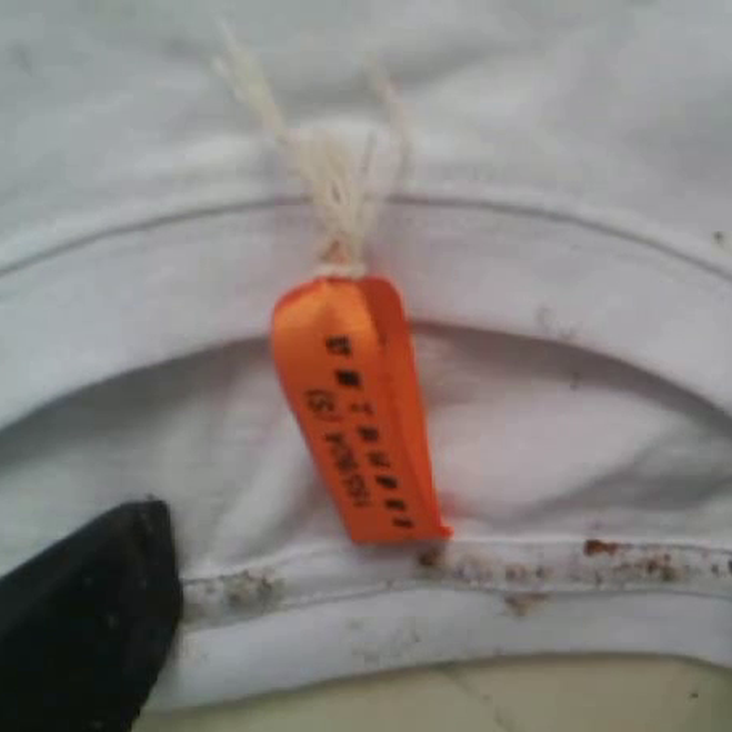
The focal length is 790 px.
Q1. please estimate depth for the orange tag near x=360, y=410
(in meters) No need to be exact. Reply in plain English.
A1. It's about 0.10 m away.

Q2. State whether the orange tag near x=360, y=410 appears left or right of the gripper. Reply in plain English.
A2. Left, I think.

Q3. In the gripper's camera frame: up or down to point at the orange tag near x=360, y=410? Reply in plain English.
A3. Up from the camera's view.

